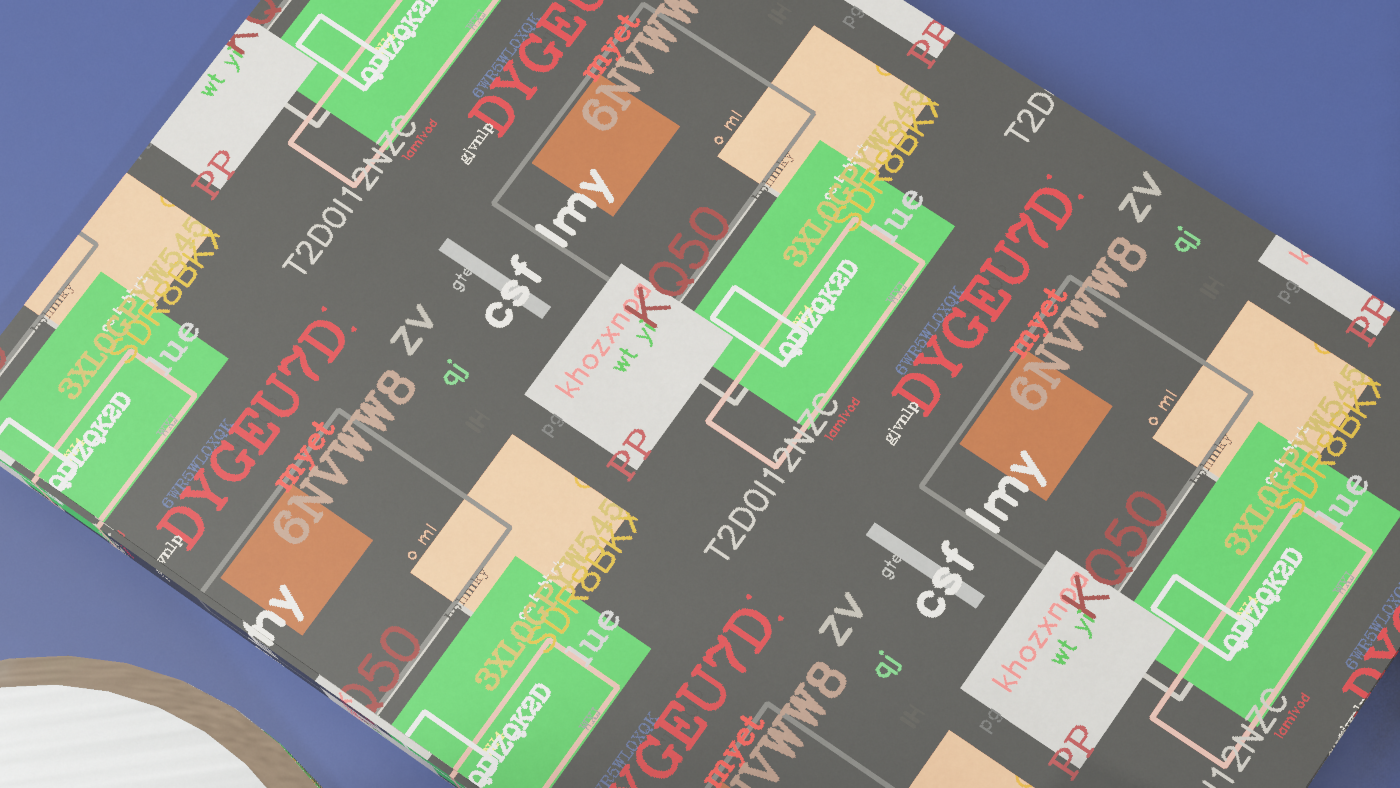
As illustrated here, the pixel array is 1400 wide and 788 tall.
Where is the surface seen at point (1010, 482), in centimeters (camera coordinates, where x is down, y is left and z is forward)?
(1.2, -4.1, 48.6)

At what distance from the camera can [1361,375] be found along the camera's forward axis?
486mm

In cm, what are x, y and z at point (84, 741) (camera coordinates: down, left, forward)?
(3.7, 6.5, 38.5)

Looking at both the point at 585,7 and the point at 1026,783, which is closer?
the point at 1026,783

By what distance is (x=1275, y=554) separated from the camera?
48.0 cm

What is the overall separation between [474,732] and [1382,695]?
0.400 feet

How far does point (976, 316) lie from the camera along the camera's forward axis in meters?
0.492

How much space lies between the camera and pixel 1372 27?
1.687 feet

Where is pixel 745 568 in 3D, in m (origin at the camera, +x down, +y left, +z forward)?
(0.023, -0.006, 0.485)

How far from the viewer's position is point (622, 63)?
1.660 ft

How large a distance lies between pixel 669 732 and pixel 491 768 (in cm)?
2.4

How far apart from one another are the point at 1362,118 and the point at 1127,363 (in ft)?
0.178

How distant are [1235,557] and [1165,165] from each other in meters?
0.056

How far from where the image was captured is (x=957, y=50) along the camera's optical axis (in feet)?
1.651

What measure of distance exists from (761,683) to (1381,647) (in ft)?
0.267

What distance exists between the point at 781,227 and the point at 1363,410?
3.24 inches

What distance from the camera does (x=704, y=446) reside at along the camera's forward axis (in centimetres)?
49.0

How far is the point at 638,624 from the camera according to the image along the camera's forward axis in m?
0.484

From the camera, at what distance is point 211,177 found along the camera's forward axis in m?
0.505
